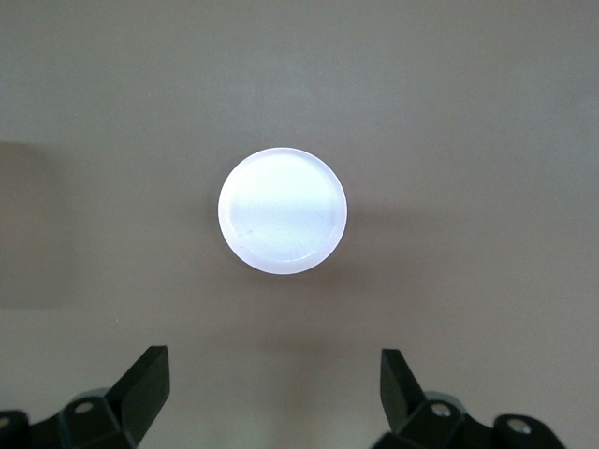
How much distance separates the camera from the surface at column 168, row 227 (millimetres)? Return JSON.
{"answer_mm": 544}

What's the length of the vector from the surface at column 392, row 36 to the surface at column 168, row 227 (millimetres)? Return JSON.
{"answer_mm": 418}

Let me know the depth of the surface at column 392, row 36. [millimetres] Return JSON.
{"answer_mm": 488}

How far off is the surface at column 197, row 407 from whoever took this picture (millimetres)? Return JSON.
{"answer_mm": 607}

